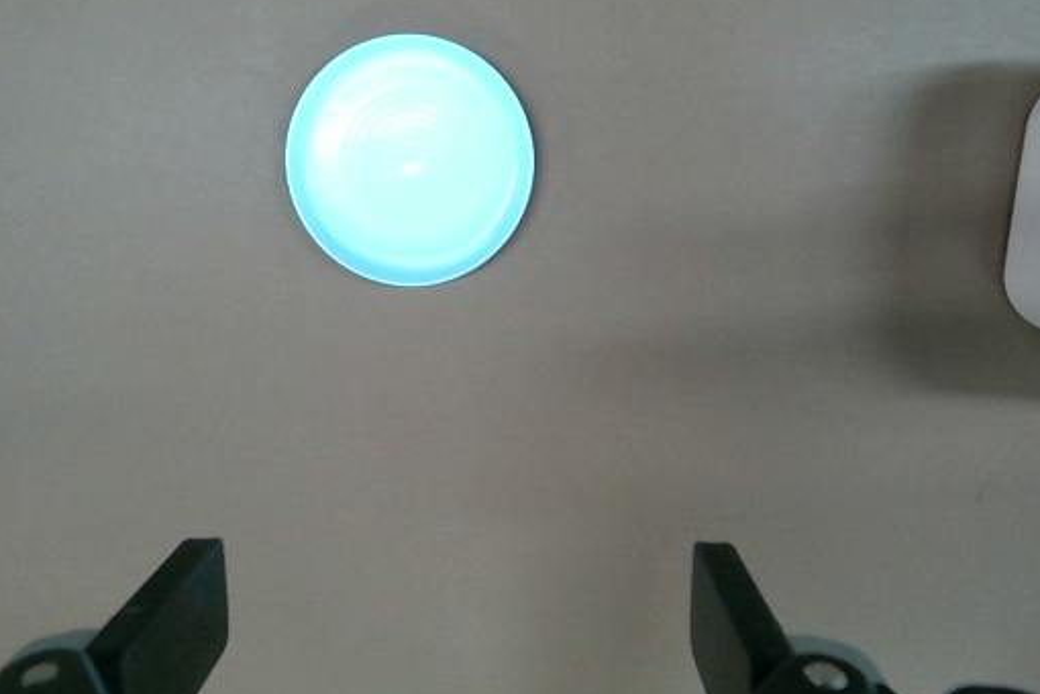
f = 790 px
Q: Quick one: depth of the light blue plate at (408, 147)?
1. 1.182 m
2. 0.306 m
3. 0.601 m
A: 3
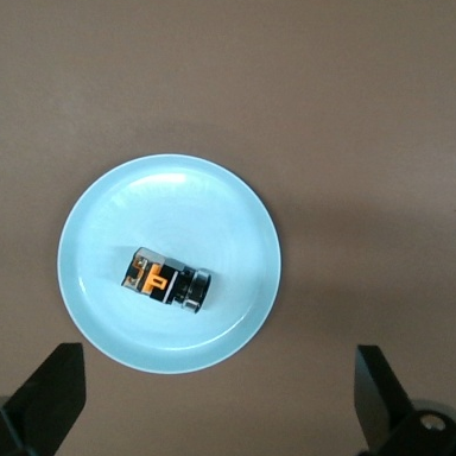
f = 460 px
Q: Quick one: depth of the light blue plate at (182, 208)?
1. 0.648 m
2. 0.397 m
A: 2
